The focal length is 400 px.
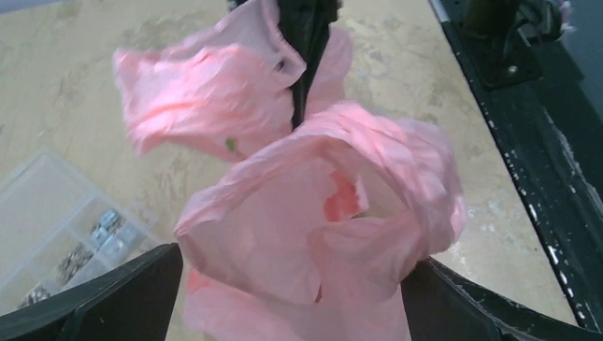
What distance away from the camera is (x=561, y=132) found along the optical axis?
432 millimetres

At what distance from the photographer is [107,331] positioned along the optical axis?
93mm

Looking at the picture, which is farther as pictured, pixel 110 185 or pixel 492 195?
pixel 110 185

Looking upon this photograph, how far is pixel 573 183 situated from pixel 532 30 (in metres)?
0.22

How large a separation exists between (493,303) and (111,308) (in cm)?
9.1

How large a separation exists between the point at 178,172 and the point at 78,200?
0.12 m

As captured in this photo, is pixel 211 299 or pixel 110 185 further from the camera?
pixel 110 185

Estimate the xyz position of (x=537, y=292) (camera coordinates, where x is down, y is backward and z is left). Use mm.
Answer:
(113, -359, -219)

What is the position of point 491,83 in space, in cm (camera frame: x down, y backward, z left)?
(-10.3, -47.6, -22.5)

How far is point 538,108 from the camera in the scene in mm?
453

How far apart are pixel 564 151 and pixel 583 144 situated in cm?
2.2

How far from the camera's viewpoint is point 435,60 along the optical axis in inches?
20.43

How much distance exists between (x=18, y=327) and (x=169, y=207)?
0.40m

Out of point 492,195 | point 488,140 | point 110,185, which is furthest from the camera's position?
point 110,185

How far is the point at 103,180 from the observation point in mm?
493

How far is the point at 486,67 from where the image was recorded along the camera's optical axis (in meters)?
0.49

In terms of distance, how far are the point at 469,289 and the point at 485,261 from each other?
0.32 metres

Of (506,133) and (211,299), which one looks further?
(506,133)

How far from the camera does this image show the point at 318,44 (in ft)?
0.84

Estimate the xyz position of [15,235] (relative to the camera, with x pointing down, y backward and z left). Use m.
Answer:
(0.077, -0.469, 0.335)

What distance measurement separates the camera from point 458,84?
494 millimetres

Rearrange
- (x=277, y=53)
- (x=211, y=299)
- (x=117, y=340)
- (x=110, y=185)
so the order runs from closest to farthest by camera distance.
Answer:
1. (x=117, y=340)
2. (x=277, y=53)
3. (x=211, y=299)
4. (x=110, y=185)

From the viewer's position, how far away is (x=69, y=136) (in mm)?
538
